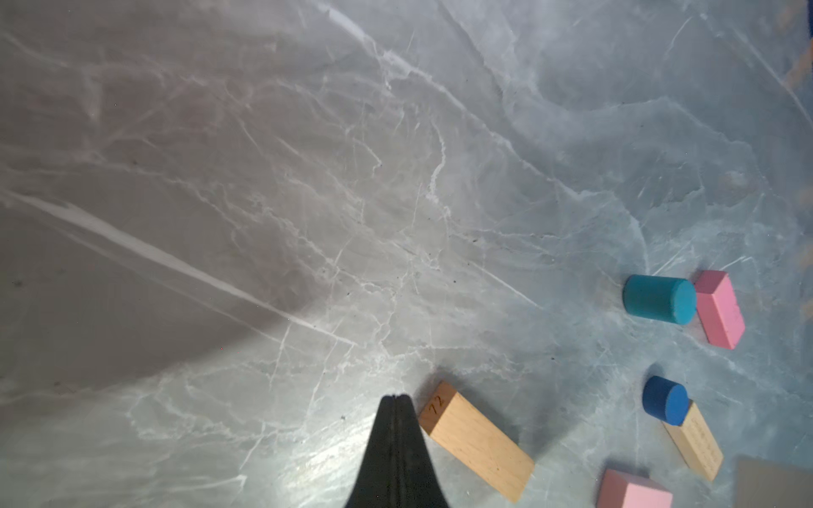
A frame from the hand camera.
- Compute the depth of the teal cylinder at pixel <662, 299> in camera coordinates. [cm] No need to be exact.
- 19 cm.
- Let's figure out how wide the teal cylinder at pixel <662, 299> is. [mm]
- 28 mm.
